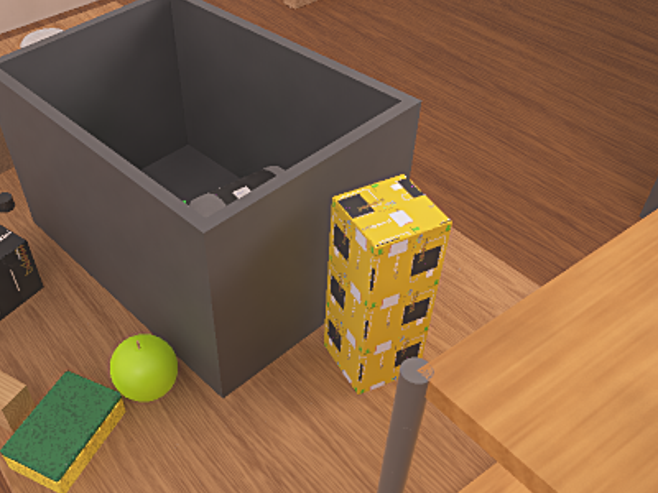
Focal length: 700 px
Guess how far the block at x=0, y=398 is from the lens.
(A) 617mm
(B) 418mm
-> A
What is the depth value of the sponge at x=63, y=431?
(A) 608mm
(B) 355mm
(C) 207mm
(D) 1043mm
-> A
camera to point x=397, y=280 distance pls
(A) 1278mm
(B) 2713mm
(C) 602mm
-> C
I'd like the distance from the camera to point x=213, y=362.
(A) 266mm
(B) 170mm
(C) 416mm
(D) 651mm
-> D
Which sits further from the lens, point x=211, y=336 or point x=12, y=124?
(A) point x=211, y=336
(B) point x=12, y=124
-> B
